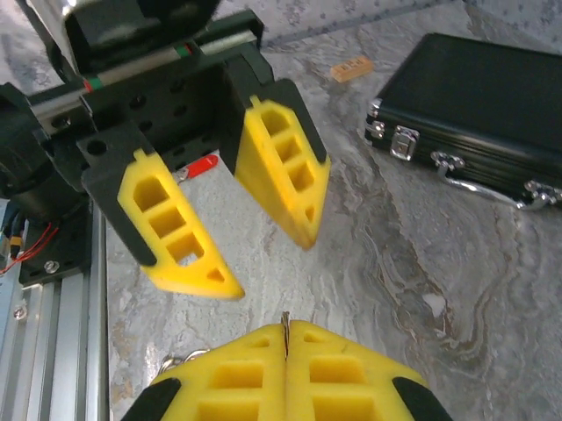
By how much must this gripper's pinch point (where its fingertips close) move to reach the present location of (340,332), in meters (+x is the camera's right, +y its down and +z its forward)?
(0.050, 0.071, 0.206)

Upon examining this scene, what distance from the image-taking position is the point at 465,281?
31.7 centimetres

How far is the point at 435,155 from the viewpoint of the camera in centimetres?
37.3

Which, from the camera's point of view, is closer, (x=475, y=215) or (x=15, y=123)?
(x=15, y=123)

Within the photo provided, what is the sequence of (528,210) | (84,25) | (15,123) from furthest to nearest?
(528,210), (15,123), (84,25)

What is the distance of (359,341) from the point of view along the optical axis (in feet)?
0.961

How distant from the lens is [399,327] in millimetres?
297

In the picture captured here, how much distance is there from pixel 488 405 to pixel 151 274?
27.5 centimetres

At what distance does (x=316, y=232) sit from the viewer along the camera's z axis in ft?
0.474

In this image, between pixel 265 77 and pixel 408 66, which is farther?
pixel 408 66

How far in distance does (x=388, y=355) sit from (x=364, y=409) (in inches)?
9.91

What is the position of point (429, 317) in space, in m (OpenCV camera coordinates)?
(0.130, 0.094, 0.300)

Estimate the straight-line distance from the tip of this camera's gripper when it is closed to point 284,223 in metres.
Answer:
0.068

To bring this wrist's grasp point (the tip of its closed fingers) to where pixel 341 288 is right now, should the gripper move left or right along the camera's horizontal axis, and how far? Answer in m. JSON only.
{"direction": "right", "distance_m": 0.055}

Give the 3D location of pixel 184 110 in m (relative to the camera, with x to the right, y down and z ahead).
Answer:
(-0.042, -0.043, 0.148)

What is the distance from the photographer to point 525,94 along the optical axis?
0.373m

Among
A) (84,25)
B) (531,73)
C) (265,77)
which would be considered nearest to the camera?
(84,25)

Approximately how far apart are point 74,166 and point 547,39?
73.7 centimetres

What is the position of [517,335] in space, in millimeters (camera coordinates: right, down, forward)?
(197, 105, 284)

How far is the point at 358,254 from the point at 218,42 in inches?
9.98

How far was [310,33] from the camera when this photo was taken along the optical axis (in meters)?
0.668

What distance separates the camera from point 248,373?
0.237 feet

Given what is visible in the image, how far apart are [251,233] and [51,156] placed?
249 mm

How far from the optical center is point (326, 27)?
26.77 inches

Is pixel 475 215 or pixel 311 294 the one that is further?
pixel 475 215

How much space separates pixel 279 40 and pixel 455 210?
483 millimetres

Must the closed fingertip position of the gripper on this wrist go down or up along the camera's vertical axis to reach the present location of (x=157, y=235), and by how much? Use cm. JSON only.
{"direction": "up", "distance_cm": 2.6}
